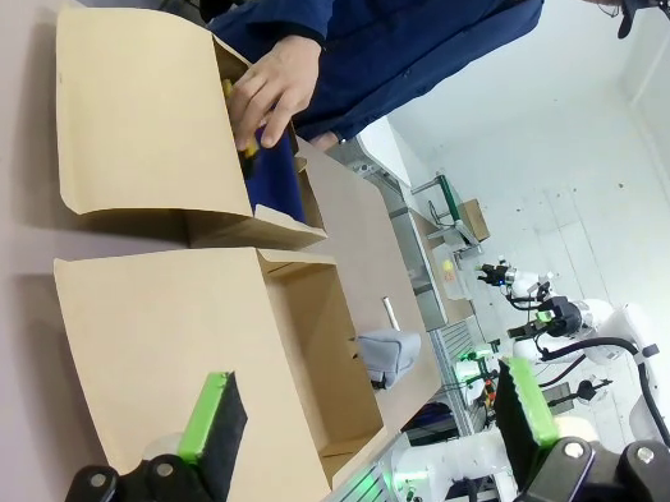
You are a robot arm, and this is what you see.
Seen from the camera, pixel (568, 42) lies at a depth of 2735 mm.
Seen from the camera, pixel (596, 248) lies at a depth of 3175 mm.
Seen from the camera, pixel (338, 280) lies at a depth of 589 mm.
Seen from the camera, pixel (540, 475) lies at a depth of 81 mm.
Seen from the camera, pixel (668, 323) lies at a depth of 2853 mm.
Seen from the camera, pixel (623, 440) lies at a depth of 2828 mm.
